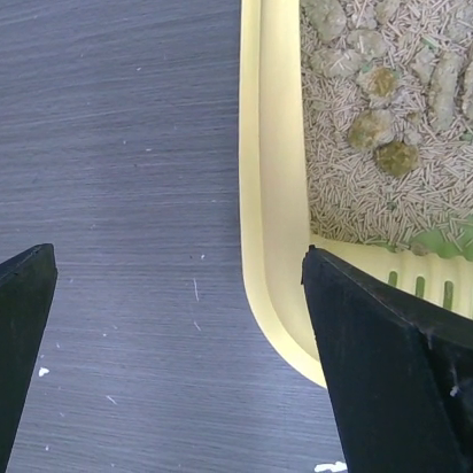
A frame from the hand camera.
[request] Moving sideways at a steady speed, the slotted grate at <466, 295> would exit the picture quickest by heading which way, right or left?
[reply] right
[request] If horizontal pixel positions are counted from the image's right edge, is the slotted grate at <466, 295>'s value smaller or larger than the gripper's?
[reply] smaller
